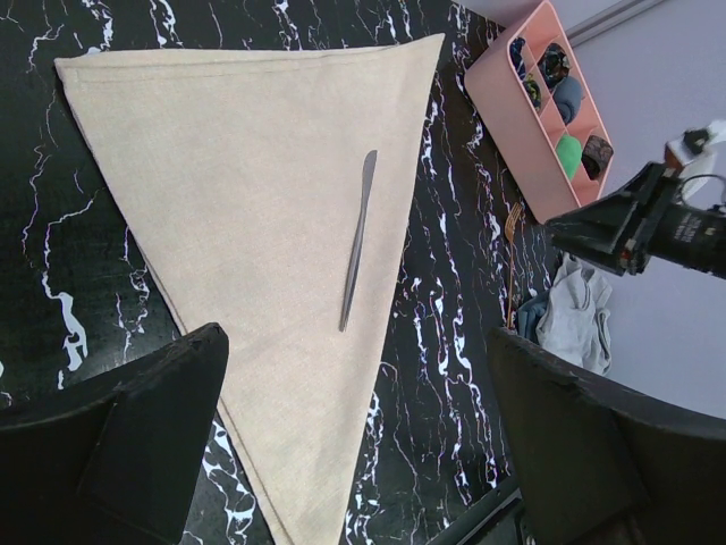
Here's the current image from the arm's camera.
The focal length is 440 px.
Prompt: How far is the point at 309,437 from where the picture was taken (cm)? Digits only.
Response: 40.3

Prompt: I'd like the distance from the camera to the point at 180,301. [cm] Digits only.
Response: 34.3

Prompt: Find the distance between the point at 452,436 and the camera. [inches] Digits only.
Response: 21.2

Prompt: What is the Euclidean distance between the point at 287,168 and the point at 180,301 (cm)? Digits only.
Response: 16.5

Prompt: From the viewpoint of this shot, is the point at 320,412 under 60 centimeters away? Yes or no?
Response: Yes

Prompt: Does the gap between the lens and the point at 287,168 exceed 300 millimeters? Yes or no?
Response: Yes

